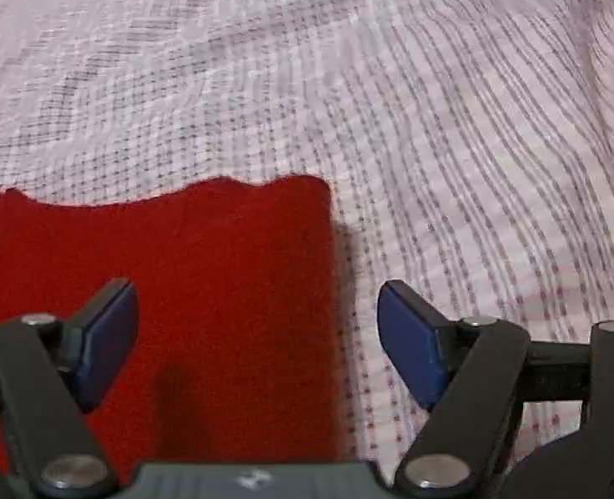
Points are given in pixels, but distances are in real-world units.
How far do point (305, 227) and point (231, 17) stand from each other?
0.759 feet

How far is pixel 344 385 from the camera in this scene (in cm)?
17.0

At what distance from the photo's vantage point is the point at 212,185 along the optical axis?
0.25 m

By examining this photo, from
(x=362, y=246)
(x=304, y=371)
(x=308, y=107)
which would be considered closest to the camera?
(x=304, y=371)

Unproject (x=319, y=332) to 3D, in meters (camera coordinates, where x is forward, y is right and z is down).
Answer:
(0.175, 0.004, 0.024)

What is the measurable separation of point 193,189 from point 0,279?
99 millimetres

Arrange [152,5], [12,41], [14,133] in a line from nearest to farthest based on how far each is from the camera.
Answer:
[14,133], [152,5], [12,41]

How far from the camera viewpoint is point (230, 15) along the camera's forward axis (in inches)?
14.95

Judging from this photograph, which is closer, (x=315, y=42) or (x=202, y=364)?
(x=202, y=364)

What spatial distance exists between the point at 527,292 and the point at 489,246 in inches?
0.86

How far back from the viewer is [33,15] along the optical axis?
59.4 cm

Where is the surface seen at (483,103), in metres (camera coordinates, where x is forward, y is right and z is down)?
(0.232, 0.070, -0.055)

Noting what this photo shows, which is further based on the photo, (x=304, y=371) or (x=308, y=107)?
(x=308, y=107)

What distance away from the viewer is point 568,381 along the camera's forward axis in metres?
0.09

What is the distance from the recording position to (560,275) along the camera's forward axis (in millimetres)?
170

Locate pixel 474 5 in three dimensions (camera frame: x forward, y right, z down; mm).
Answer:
(294, 88, -123)

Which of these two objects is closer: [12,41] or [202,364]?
[202,364]

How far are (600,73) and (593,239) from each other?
0.09 meters

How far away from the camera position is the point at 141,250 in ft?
0.79

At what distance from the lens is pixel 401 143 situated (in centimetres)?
23.6

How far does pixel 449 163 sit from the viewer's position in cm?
21.7

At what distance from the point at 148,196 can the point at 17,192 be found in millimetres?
84
